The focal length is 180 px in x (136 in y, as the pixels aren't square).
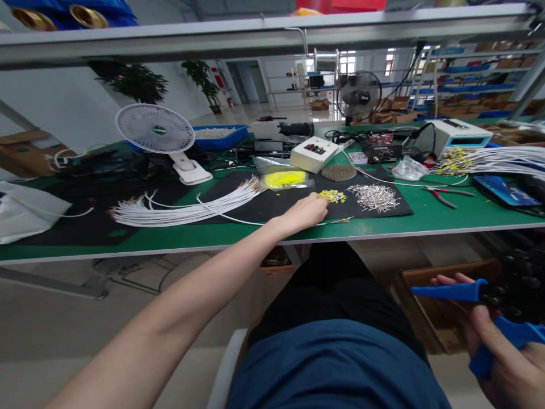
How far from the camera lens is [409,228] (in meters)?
0.335

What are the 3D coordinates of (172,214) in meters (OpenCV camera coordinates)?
(-0.246, 0.033, 0.558)

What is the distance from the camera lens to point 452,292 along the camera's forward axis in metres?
0.174

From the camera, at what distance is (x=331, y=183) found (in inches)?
21.83

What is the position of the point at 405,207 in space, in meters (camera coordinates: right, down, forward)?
(0.338, 0.009, 0.387)

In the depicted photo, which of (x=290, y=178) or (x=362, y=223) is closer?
(x=362, y=223)

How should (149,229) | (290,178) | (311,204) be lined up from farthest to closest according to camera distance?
1. (290,178)
2. (149,229)
3. (311,204)

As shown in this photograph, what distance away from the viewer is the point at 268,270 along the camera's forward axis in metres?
1.094

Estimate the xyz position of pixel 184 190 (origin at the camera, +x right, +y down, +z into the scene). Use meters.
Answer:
(-0.287, -0.066, 0.731)

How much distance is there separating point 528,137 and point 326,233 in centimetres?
79.8

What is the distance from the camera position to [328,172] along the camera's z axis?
58.8cm

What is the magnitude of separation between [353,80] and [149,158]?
145.5 cm

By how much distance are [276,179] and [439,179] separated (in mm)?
542

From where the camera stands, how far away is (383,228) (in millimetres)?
354

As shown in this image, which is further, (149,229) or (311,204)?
(149,229)

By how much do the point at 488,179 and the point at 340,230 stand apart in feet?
1.700

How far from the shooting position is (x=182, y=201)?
66.9 cm

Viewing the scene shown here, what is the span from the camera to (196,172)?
2.482 ft

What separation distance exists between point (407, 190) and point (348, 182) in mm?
183

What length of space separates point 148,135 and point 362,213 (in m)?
0.662

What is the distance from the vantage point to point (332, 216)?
42.8 cm

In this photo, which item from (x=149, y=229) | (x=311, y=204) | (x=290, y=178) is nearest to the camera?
(x=311, y=204)
